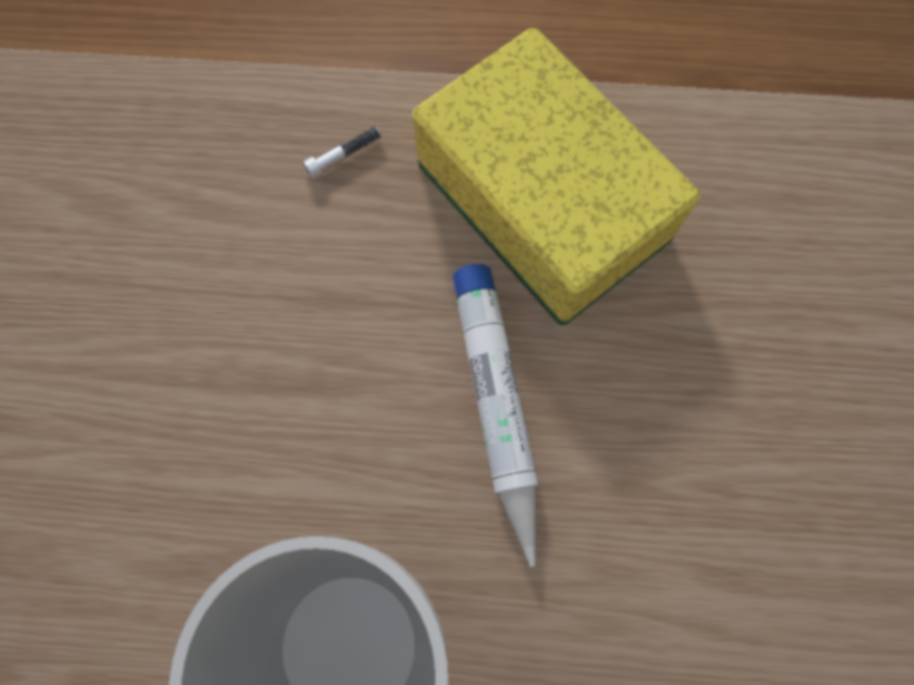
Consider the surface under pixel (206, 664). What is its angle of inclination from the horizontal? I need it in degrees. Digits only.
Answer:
87
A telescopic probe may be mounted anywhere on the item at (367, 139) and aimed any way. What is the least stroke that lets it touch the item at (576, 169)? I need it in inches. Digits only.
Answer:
0.7
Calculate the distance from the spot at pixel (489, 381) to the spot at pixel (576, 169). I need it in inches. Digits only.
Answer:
3.3
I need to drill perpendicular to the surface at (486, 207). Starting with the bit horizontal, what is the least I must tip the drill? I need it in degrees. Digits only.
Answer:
1
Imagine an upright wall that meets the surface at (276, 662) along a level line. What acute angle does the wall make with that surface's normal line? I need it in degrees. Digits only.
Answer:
71
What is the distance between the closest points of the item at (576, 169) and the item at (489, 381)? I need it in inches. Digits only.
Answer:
0.3
